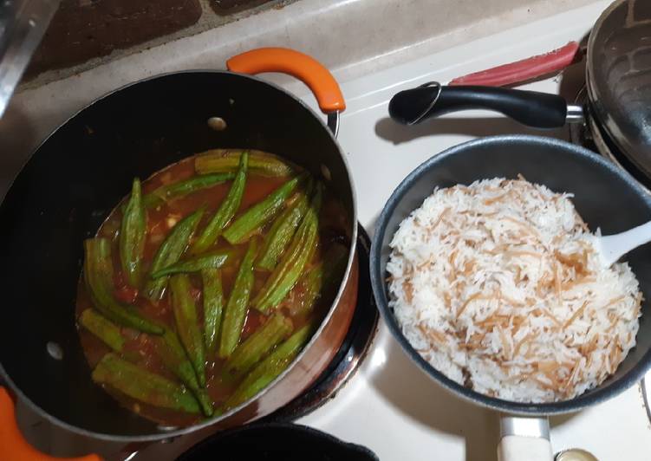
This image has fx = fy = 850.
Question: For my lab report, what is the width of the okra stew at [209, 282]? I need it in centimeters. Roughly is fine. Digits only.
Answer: 23

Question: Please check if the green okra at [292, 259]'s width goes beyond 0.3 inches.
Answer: yes

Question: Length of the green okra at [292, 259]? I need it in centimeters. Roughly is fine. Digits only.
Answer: 10

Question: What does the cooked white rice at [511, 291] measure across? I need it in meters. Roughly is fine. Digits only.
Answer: 0.18

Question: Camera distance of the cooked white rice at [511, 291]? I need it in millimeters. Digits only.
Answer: 574

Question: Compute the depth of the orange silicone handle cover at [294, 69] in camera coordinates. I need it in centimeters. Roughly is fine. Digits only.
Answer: 62

